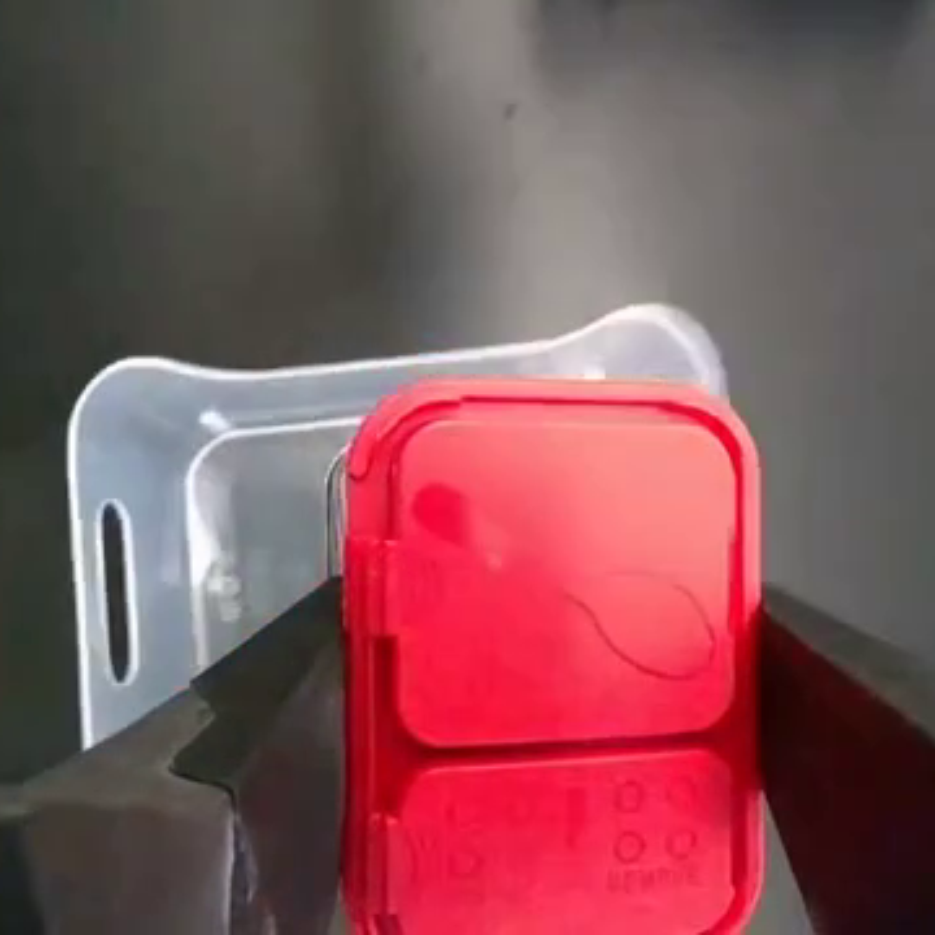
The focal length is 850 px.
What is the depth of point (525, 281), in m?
0.328
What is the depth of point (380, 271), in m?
0.328
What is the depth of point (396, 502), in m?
0.087
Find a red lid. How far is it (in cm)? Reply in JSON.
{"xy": [554, 497], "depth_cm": 8.9}
